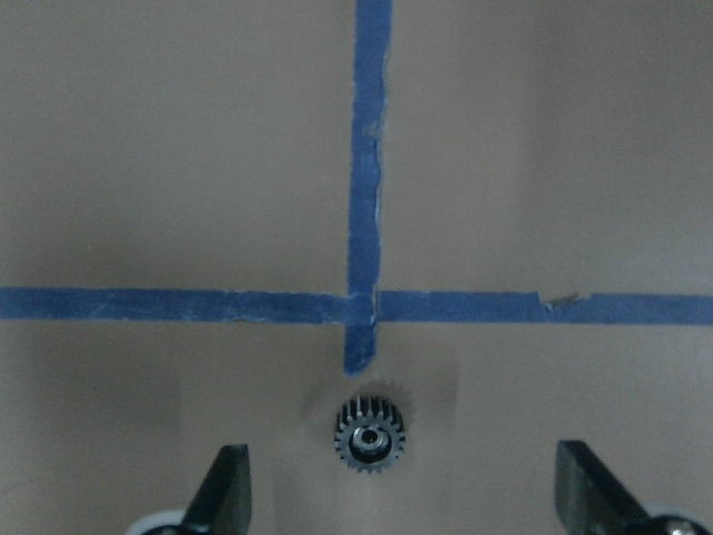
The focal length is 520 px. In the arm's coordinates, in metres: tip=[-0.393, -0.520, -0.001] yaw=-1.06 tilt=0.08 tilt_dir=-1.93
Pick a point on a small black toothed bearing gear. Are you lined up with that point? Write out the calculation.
Small black toothed bearing gear: at (370, 435)
Going straight down, the gripper lands at: (398, 451)
Error right in the image ~ -0.009 m
Error up in the image ~ 0.005 m
Image right, in the arm's axes = (cos(yaw), sin(yaw)) = (cos(-1.06), sin(-1.06)) = (0.489, -0.872)
Image up, in the arm's axes = (-sin(yaw), cos(yaw)) = (0.872, 0.489)
Move = error right * image right + error up * image up = -0.009 * (0.489, -0.872) + 0.005 * (0.872, 0.489) = (0.000, 0.010) m
New position = tip + move = (-0.393, -0.520) + (0.000, 0.010) = (-0.393, -0.510) m
Distance to move = sqrt(0.000**2 + 0.010**2) = 0.010 m
Lined up (within 0.02 m)? 0.010 < 0.02, so yes
